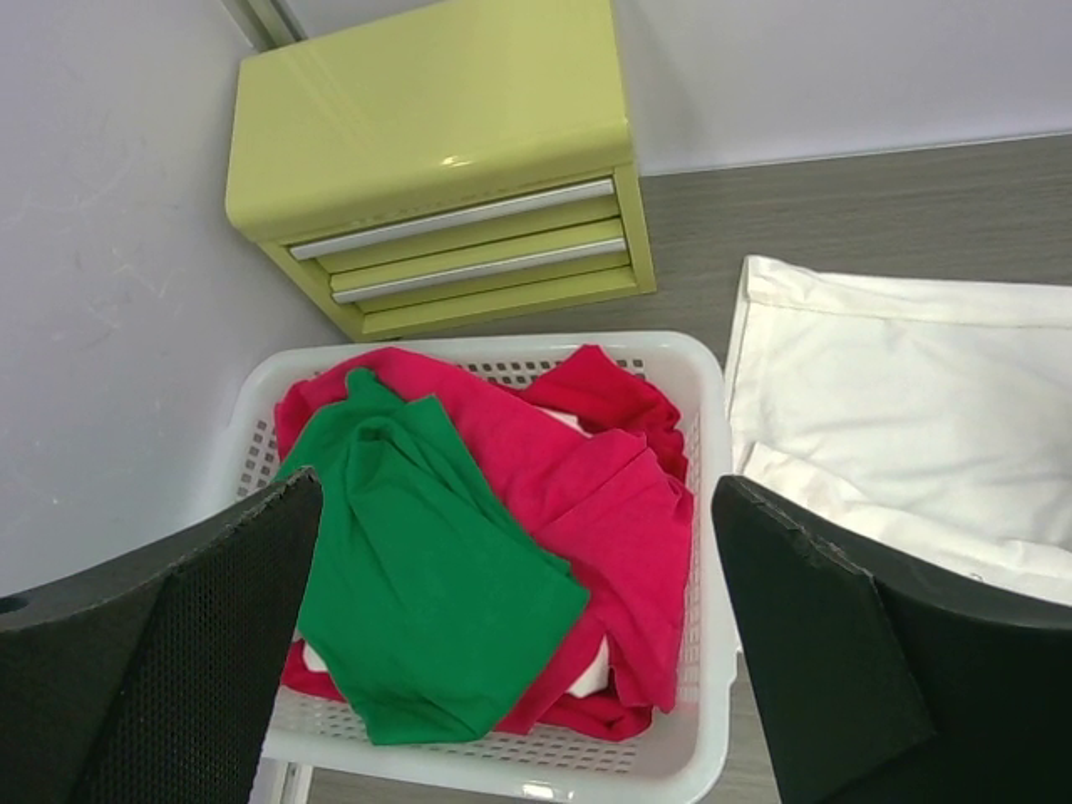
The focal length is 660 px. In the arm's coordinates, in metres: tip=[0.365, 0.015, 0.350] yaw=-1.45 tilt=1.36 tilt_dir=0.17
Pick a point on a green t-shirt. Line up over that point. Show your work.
Green t-shirt: at (438, 610)
Where the gripper would land: (644, 639)
Gap right in the picture ≈ -0.116 m
Gap up in the picture ≈ 0.018 m
Picture right, in the arm's axes = (cos(yaw), sin(yaw)) = (cos(-1.45), sin(-1.45)) = (0.121, -0.993)
Picture up, in the arm's axes = (-sin(yaw), cos(yaw)) = (0.993, 0.121)
Move = gap right * picture right + gap up * picture up = -0.116 * (0.121, -0.993) + 0.018 * (0.993, 0.121) = (0.004, 0.117) m
New position = tip + move = (0.365, 0.015) + (0.004, 0.117) = (0.369, 0.132) m
Length of the move = sqrt(0.004^2 + 0.117^2) = 0.117 m
Lined up before the move (within 0.02 m)? 0.117 >= 0.02, so no
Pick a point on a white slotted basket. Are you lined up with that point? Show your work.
White slotted basket: at (672, 762)
Where the gripper would land: (644, 639)
Gap right in the picture ≈ 0.011 m
Gap up in the picture ≈ -0.062 m
Picture right, in the arm's axes = (cos(yaw), sin(yaw)) = (cos(-1.45), sin(-1.45)) = (0.121, -0.993)
Picture up, in the arm's axes = (-sin(yaw), cos(yaw)) = (0.993, 0.121)
Move = gap right * picture right + gap up * picture up = 0.011 * (0.121, -0.993) + (-0.062) * (0.993, 0.121) = (-0.060, -0.018) m
New position = tip + move = (0.365, 0.015) + (-0.060, -0.018) = (0.305, -0.003) m
Length of the move = sqrt((-0.060)^2 + (-0.018)^2) = 0.063 m
Lined up (within 0.02 m)? 0.063 >= 0.02, so no
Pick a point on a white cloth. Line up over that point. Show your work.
White cloth: at (901, 406)
Where the gripper would land: (644, 639)
Gap right in the picture ≈ 0.186 m
Gap up in the picture ≈ 0.156 m
Picture right, in the arm's axes = (cos(yaw), sin(yaw)) = (cos(-1.45), sin(-1.45)) = (0.121, -0.993)
Picture up, in the arm's axes = (-sin(yaw), cos(yaw)) = (0.993, 0.121)
Move = gap right * picture right + gap up * picture up = 0.186 * (0.121, -0.993) + 0.156 * (0.993, 0.121) = (0.177, -0.166) m
New position = tip + move = (0.365, 0.015) + (0.177, -0.166) = (0.542, -0.151) m
Length of the move = sqrt(0.177^2 + (-0.166)^2) = 0.243 m
Lined up before the move (within 0.02 m)? 0.243 >= 0.02, so no
